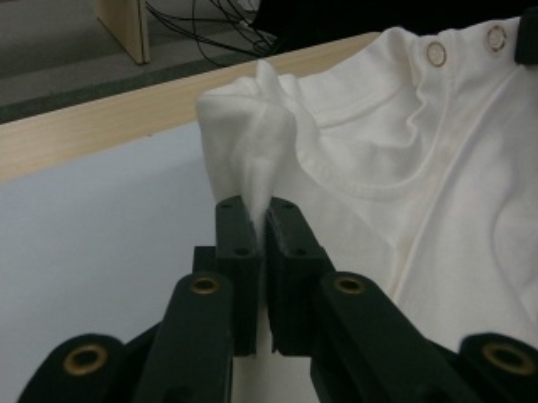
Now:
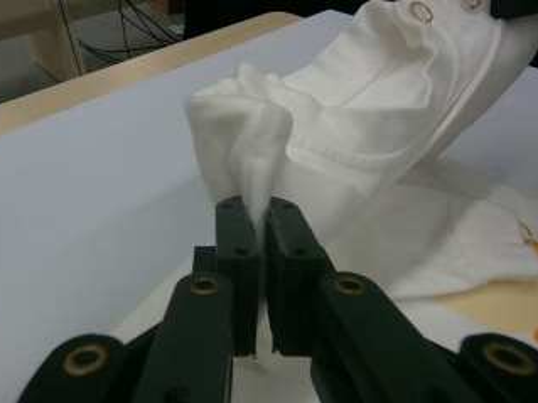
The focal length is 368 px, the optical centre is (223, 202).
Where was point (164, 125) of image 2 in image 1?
hidden
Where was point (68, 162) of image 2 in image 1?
[145, 212]
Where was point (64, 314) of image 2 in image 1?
out of view
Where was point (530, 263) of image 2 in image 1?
out of view
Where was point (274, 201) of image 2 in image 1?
on the gripper
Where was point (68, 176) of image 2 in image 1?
[144, 231]
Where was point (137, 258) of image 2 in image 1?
hidden
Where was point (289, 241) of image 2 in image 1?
on the gripper
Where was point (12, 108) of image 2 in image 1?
[86, 114]
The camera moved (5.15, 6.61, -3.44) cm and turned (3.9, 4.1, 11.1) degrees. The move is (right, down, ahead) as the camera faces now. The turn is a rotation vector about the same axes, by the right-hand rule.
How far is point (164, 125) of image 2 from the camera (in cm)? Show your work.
Same point in image 1: hidden, so can't triangulate
Depth by eye: about 31.6 cm
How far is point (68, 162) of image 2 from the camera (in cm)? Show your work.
Same point in image 1: (145, 212)
Lens distortion: small
Without the rotation = (145, 212) rotated by (-3.9, -4.1, -11.1) degrees = (123, 255)
Parallax in y = 255 - 162 = 93 px
Pixels from centre = 255 - 202 = 53 px
Depth = (focal length * move down - pixels from centre * move ahead) / parallax = (368 * 6.61 - 53 * (-3.44)) / 93 = (2432.48 - (-182.32)) / 93 = 2614.8 / 93 = 28.1 cm
